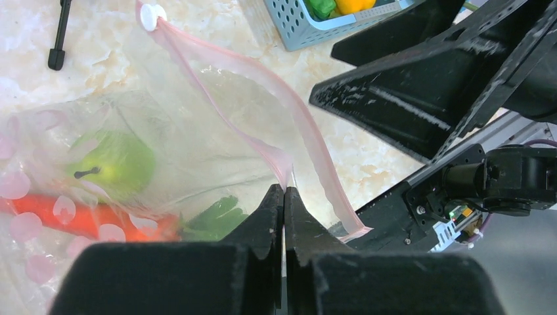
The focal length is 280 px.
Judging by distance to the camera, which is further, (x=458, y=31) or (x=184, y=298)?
(x=458, y=31)

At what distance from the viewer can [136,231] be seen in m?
0.303

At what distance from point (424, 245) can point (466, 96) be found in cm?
36.5

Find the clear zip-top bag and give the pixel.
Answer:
[198,131]

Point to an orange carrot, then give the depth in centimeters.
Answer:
[85, 220], 29.1 centimeters

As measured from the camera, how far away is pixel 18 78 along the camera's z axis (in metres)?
0.290

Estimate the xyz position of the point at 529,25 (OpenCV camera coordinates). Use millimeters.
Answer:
(103, -55, 117)

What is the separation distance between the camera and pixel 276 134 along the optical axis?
377 millimetres

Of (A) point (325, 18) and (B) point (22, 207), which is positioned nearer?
(B) point (22, 207)

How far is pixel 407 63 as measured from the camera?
14.3cm

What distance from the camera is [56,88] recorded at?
301 mm

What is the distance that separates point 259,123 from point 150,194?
0.156 m

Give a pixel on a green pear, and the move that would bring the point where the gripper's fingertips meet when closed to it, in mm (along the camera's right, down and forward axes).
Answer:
(115, 165), offset (-184, -11, 159)

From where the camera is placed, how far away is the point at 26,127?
0.939ft

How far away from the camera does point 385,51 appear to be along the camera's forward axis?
0.749 feet

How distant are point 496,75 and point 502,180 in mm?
300

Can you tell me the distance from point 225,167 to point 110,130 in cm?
13.3

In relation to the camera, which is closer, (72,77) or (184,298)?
(184,298)

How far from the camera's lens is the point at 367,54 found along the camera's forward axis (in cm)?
23.3

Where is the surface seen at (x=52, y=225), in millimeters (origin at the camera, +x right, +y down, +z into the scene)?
(-233, 69, 284)
